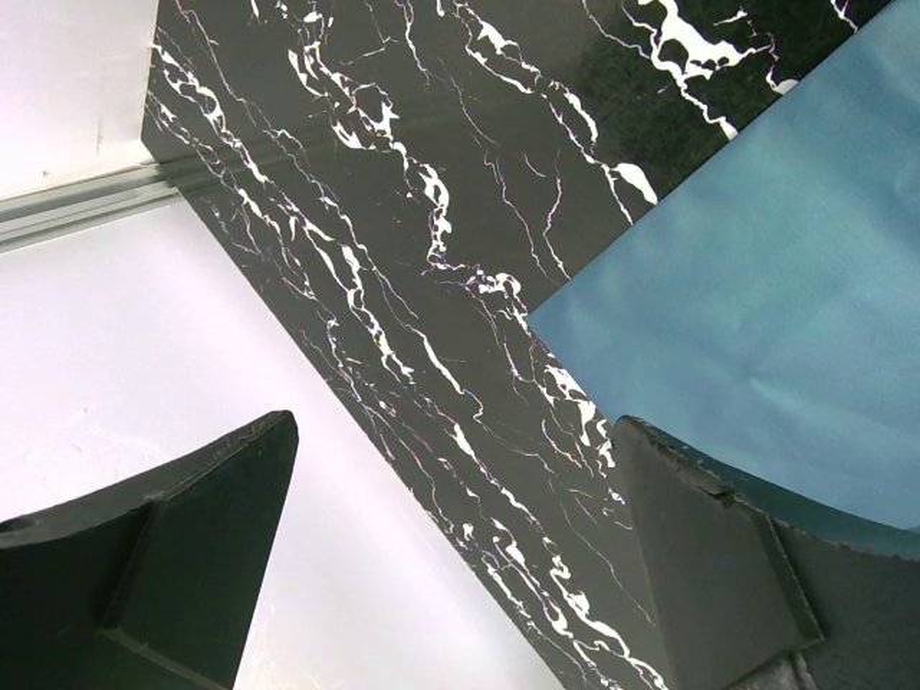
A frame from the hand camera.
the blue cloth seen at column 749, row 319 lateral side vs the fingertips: Right
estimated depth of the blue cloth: 25.7 cm
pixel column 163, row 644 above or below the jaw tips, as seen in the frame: Below
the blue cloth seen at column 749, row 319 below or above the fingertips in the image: Above
